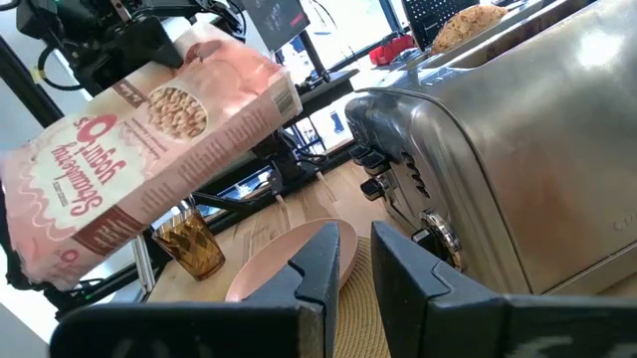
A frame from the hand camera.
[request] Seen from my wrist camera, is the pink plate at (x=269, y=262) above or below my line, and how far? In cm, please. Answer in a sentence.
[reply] The gripper-frame vertical offset from the gripper line to the pink plate comes out to 22.0 cm down.
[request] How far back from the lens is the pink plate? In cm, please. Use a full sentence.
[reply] The distance between the camera and the pink plate comes out to 46.9 cm.
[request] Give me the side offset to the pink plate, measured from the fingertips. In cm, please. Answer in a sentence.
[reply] The side-to-side move that centers the gripper on the pink plate is 9.2 cm left.
